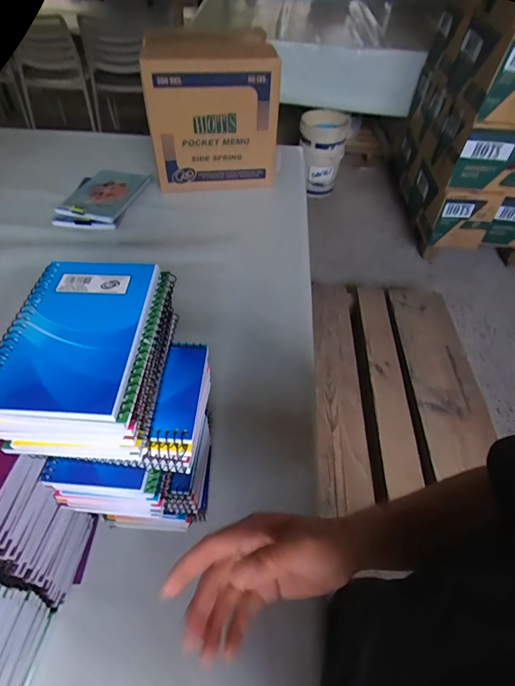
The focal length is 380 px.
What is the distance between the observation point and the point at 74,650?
16.11 inches

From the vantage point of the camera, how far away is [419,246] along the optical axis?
2.19 m

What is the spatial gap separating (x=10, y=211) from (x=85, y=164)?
0.829ft

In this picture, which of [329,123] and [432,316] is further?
[329,123]

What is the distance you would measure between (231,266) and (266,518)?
62.9 centimetres

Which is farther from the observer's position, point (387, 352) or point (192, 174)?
point (387, 352)

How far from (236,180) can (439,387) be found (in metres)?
1.02

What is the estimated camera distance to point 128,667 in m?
0.41

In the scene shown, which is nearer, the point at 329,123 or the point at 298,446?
the point at 298,446

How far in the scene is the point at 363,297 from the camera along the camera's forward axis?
1.71 meters

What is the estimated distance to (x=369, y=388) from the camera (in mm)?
1399

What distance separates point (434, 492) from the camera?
14.10 inches

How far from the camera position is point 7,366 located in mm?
229

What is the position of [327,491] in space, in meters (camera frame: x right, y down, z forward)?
(0.207, 0.442, 1.130)

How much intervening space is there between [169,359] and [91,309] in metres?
0.07

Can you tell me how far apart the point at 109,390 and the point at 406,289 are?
1726 mm

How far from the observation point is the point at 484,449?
4.188 ft

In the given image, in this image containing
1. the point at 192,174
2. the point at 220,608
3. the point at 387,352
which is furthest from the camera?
the point at 387,352

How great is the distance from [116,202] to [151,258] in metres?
0.24

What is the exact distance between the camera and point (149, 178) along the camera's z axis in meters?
1.05

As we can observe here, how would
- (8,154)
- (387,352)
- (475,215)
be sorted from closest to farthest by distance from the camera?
(8,154), (387,352), (475,215)

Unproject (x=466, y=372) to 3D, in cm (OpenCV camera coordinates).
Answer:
(84.2, 11.8, 153.2)

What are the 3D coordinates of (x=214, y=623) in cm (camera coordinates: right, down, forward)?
(-2.9, 19.1, 25.8)
